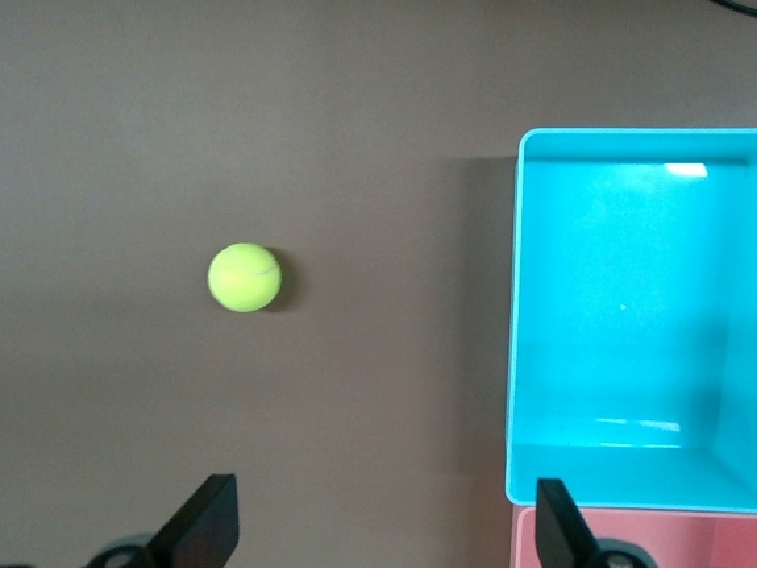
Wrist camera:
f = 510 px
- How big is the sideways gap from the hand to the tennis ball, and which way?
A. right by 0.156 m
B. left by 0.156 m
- B
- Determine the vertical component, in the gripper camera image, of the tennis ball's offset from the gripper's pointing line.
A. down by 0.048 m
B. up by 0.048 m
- B
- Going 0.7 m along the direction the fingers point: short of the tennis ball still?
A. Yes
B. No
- B
